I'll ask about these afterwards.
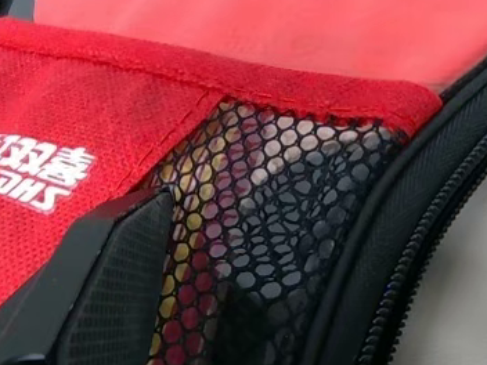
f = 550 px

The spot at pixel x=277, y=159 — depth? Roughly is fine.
4 in

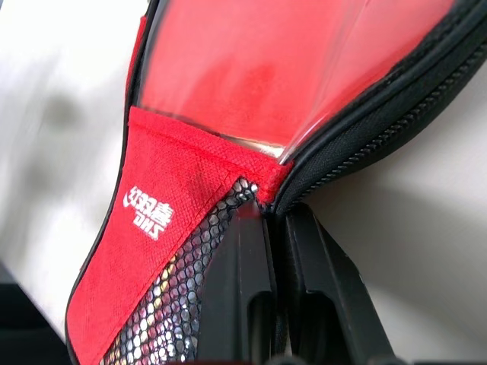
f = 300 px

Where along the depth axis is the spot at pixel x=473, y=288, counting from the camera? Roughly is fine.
3 in

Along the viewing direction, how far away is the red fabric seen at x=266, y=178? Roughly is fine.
3 in

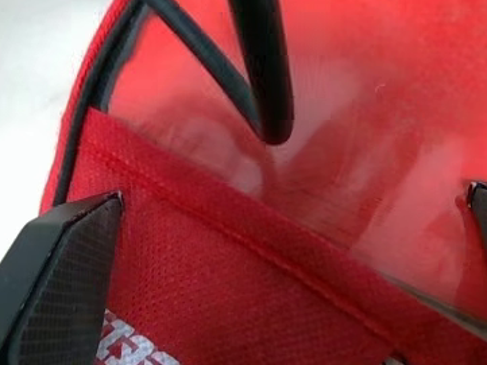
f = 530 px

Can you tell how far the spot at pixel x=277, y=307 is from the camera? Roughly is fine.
4 in

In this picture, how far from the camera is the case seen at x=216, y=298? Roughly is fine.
4 in

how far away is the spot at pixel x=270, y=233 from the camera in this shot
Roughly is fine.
4 in

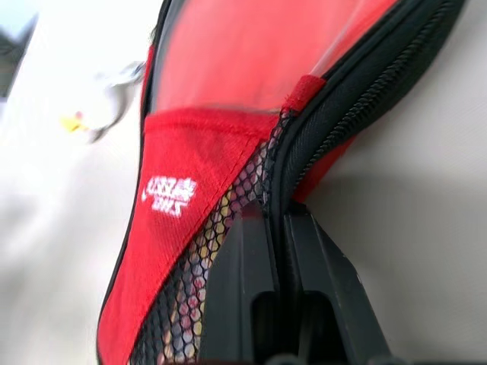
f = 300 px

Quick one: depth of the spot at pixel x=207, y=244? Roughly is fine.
4 in

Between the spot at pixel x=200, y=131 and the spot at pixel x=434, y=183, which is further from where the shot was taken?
the spot at pixel x=200, y=131

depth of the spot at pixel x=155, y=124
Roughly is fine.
6 in

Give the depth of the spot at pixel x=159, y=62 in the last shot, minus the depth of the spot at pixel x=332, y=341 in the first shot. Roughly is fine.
3 in

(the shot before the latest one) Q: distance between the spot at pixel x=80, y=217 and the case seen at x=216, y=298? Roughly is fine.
1 in

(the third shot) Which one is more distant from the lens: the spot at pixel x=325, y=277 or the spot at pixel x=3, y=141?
the spot at pixel x=3, y=141

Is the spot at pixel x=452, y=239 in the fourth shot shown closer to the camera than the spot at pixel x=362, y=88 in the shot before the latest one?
yes

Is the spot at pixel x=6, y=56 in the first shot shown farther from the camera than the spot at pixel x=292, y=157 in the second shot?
yes

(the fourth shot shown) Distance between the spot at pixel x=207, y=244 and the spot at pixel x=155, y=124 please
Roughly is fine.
3 in

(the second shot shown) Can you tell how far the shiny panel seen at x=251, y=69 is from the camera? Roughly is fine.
4 in

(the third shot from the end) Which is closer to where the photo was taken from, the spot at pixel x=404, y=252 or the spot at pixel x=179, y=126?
the spot at pixel x=404, y=252

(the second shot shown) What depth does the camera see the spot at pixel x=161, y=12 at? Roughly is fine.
7 in

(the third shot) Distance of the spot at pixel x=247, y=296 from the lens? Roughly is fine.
4 in

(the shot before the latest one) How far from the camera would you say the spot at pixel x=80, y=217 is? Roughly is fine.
3 in

